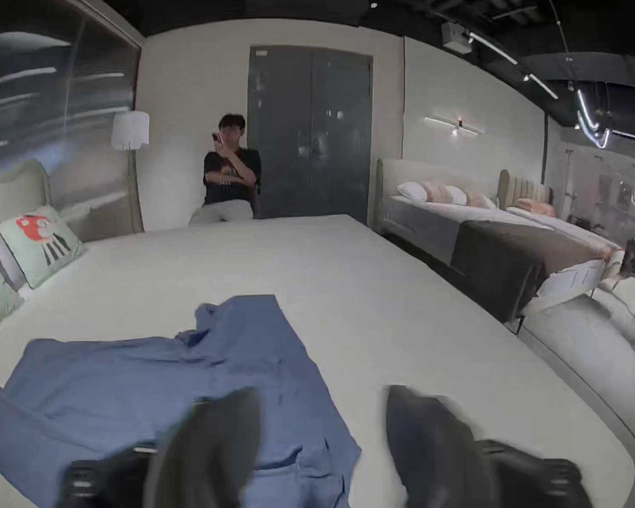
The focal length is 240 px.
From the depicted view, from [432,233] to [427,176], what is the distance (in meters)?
1.26

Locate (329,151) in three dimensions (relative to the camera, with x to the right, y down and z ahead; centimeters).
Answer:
(13.3, -121.6, 271.4)

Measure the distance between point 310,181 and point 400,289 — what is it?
2.47 m

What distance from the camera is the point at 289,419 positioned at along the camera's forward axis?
0.722 ft

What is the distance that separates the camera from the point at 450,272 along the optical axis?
168.3 cm

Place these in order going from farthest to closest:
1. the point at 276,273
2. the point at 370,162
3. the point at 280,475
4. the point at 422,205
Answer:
the point at 370,162, the point at 422,205, the point at 276,273, the point at 280,475

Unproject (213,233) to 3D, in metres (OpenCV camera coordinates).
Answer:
(-0.461, -0.101, 1.012)

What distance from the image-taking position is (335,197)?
9.559 ft

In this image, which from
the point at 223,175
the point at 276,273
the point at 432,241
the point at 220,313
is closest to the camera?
the point at 220,313

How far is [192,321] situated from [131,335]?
13.1 cm

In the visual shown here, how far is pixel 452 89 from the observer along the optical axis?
2.61 m

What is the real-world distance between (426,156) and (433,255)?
5.816ft

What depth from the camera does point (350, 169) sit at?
9.288 ft

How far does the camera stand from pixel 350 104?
100.33 inches

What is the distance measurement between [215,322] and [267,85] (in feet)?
9.33

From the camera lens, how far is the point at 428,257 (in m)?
2.01

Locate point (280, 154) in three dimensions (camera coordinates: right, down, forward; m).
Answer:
(-0.425, -1.146, 2.615)

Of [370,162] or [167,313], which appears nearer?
[167,313]

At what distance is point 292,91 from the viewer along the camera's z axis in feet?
7.83

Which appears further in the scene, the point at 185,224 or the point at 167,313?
the point at 185,224

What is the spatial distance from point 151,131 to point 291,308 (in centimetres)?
295.8

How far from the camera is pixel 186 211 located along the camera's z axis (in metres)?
2.51

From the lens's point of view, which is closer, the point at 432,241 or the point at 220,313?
the point at 220,313
